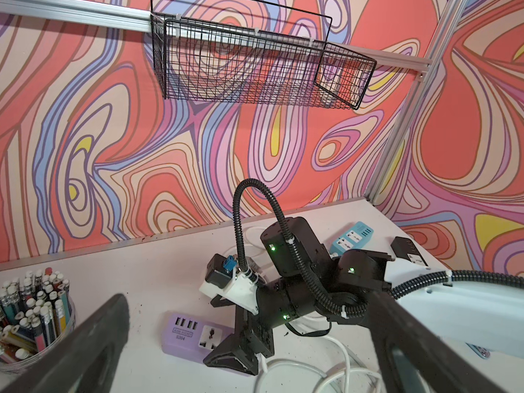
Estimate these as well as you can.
> Operator question: is the strip at (195, 337) to the gripper's left in this view? Format: JSON
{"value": true}
> Relative to the claw's center line in the wrist camera, how far up or down is the strip at (195, 337) (cm)? Format: JSON Count up as positive.
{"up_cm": -33.5}
> Along the gripper's pointing direction, how far is the fingertip plane from the strip at (195, 337) (cm)? Format: JSON
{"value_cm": 18.8}
